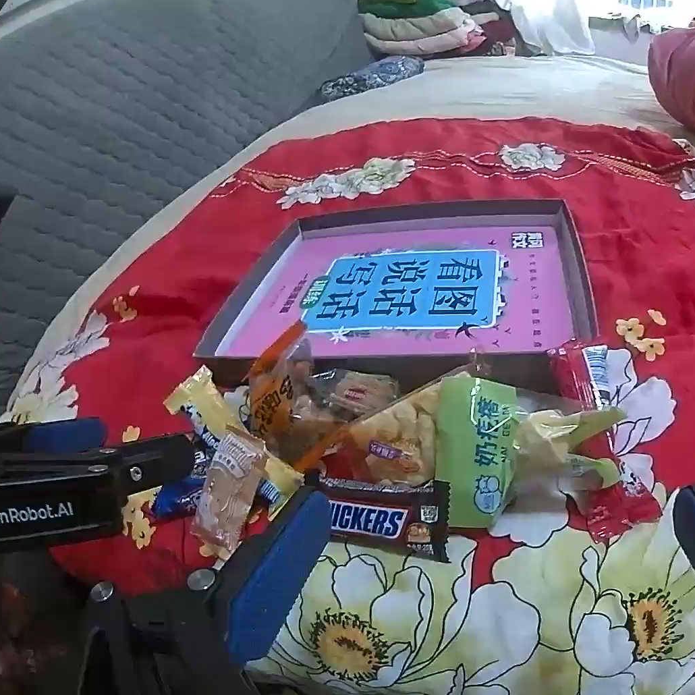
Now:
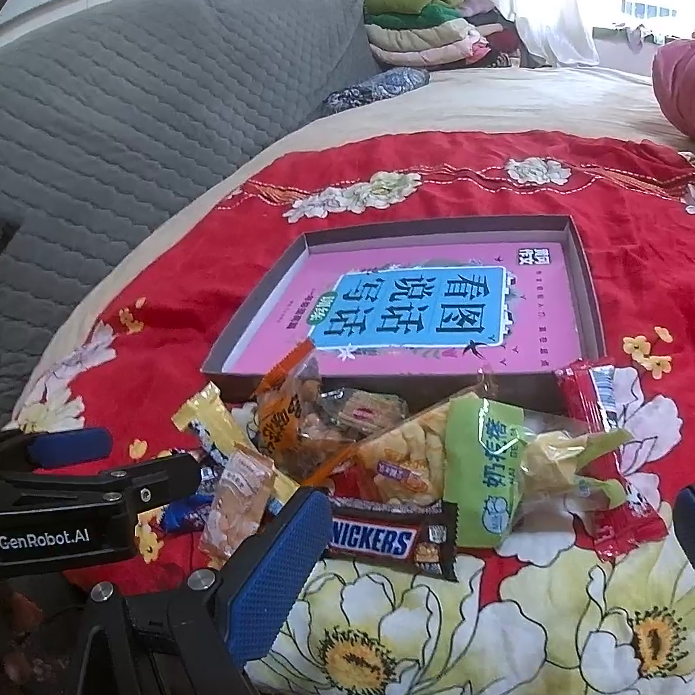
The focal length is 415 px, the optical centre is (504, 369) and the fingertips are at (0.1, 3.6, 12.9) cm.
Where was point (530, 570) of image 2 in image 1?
[522, 551]
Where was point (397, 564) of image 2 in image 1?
[389, 545]
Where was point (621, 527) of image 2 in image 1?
[615, 507]
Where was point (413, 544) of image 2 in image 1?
[405, 525]
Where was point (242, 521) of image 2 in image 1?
[233, 504]
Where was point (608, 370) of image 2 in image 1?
[602, 349]
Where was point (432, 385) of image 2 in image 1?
[424, 366]
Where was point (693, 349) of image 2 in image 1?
[687, 332]
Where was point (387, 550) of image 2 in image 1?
[378, 531]
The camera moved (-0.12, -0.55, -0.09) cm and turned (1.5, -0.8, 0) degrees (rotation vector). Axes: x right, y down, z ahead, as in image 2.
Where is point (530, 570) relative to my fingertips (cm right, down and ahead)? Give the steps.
Match in image 1: (522, 551)
Lens distortion: too large to triangulate
Depth by eye: about 18.9 cm
Right of the camera: about 1.3 cm
Down from the camera: about 10.0 cm
Offset = (right, down, depth) - fingertips = (1.3, 10.0, 18.9) - (0.1, 3.6, 12.9) = (1.2, 6.4, 6.0) cm
Between the fingers? no
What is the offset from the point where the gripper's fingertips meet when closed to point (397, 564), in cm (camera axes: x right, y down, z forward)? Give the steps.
Match in image 1: (389, 545)
Lens distortion: too large to triangulate
Depth by eye: about 18.9 cm
Right of the camera: about -5.4 cm
Down from the camera: about 9.9 cm
Offset = (right, down, depth) - fingertips = (-5.4, 9.9, 18.9) - (0.1, 3.6, 12.9) = (-5.5, 6.3, 6.0) cm
Between the fingers? no
